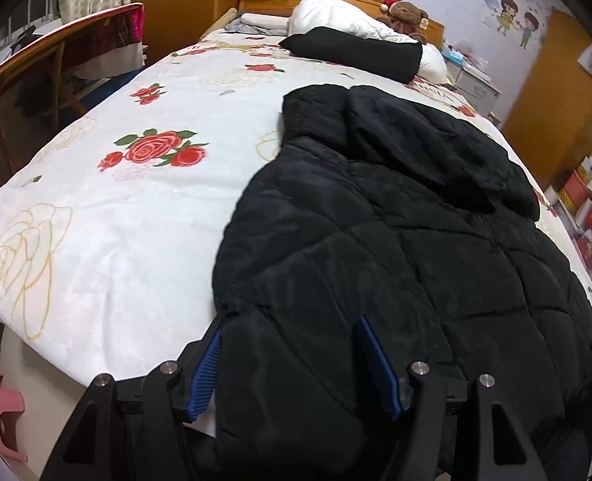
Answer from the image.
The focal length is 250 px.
For the log: distance between point (340, 176) and the folded black garment at (356, 56), in centimeters? Reply in plain English.
Answer:
Best guess: 84.8 centimetres.
For the log: distance between the bed at (116, 240) and the black padded coat at (396, 240), in centimeters? Reply in plain English.
Answer:
Best guess: 21.2 centimetres.
For the log: distance between point (290, 56) and point (447, 299), in centimeters? Reply in plain English.
Answer:
Best guess: 96.2 centimetres.
